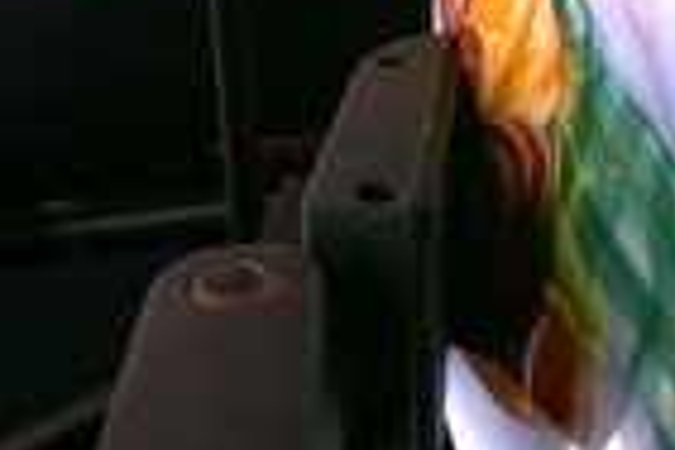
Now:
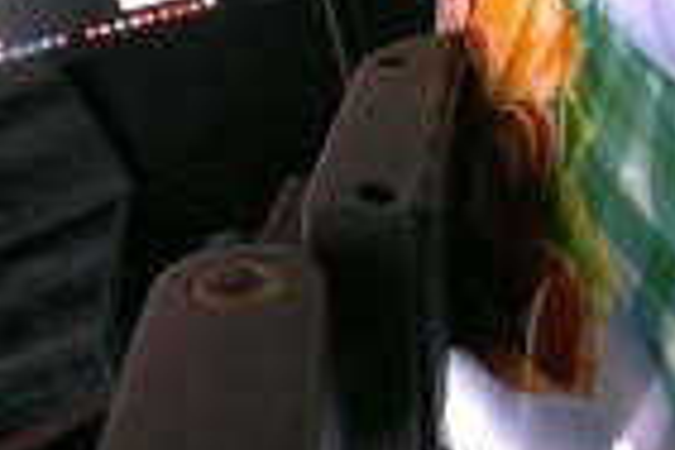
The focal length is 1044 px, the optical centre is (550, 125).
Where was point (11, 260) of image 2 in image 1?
out of view
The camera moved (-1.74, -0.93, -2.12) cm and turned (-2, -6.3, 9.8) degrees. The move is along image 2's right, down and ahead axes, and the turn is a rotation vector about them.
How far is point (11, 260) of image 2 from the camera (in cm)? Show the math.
In image 1: out of view, so can't triangulate
Depth ≈ 219.9 cm
